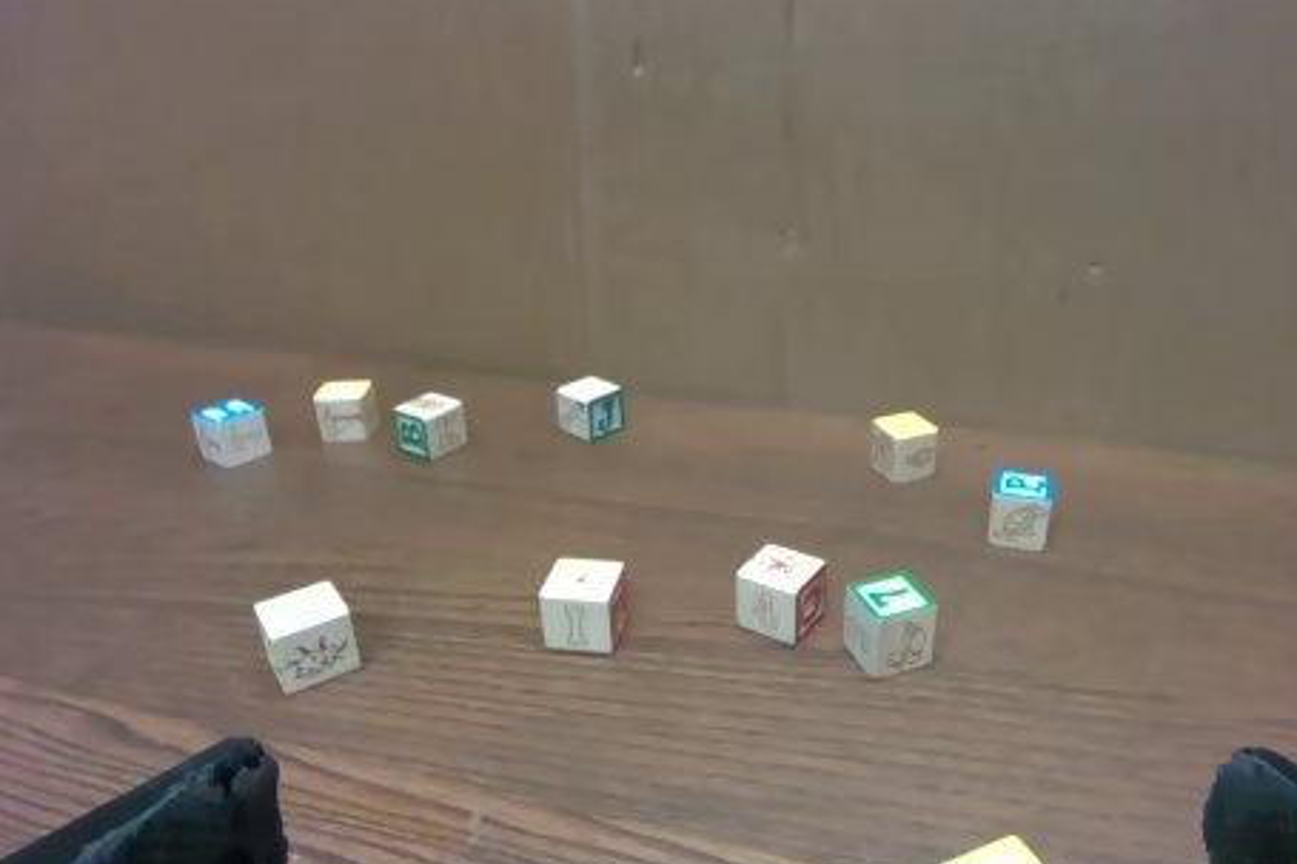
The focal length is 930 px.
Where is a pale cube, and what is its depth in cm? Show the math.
Position in the image: (309, 640)
Edge pixels: (293, 591), (323, 680)
Size in pixels = √((323 − 293)² + (680 − 591)²) = 94 px
True size ≈ 3.9 cm
Depth = focal length × true size ÷ size in pixels = 930 × 3.9 ÷ 94 = 38.6 cm
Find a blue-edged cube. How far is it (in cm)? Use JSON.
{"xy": [226, 423], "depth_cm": 54.9}
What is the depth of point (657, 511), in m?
0.518
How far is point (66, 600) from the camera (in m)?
0.436
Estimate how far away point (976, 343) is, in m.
0.607
